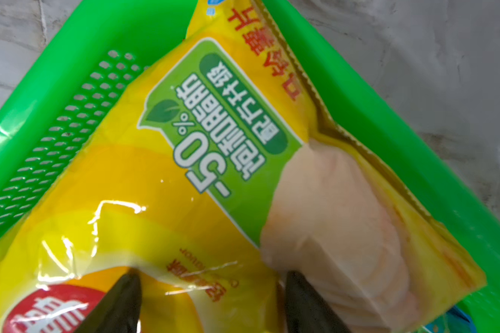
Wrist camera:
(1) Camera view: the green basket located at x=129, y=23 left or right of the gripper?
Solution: left
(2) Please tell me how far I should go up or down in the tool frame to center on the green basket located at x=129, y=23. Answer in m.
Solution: 0.082 m up
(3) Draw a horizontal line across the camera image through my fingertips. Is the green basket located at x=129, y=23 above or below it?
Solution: above
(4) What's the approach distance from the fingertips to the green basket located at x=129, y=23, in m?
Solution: around 0.071 m
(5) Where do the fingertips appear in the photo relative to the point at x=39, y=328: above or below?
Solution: above
